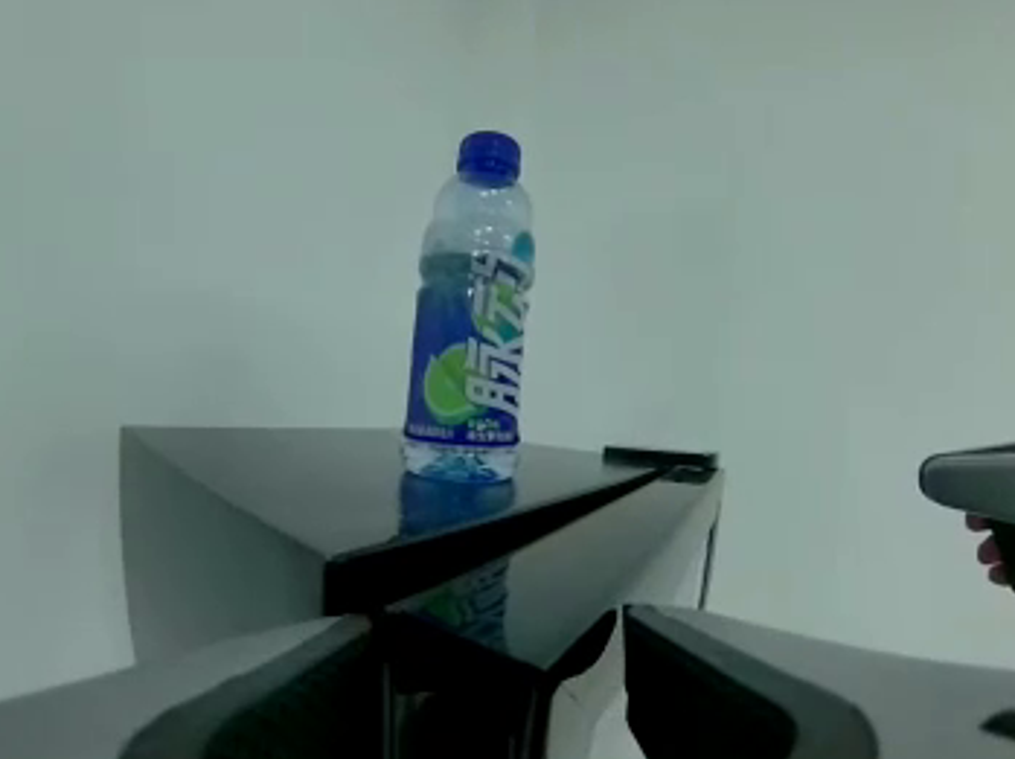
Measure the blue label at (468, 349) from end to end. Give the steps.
True span ≈ 10.0 cm
Endpoints: (461, 443), (475, 257)
Span in pixels = √((475 − 461)² + (443 − 257)²) = 187 px
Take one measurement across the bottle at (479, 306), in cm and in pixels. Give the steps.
True span ≈ 6.0 cm
Endpoints: (418, 302), (525, 310)
Span in pixels = √((525 − 418)² + (310 − 302)²) = 107 px
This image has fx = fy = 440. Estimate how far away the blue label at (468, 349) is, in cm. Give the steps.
Depth = focal length × true span ÷ span in pixels = 440 × 10.0 ÷ 187 = 23.5 cm
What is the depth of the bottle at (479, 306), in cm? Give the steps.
Depth = focal length × true span ÷ span in pixels = 440 × 6.0 ÷ 107 = 24.7 cm
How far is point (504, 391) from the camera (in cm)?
23.9
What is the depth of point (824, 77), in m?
0.64
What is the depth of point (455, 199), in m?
0.24
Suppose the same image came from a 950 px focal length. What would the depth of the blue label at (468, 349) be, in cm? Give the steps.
Depth = focal length × true span ÷ span in pixels = 950 × 10.0 ÷ 187 = 50.8 cm
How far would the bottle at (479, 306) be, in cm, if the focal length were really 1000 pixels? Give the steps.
Depth = focal length × true span ÷ span in pixels = 1000 × 6.0 ÷ 107 = 56.1 cm
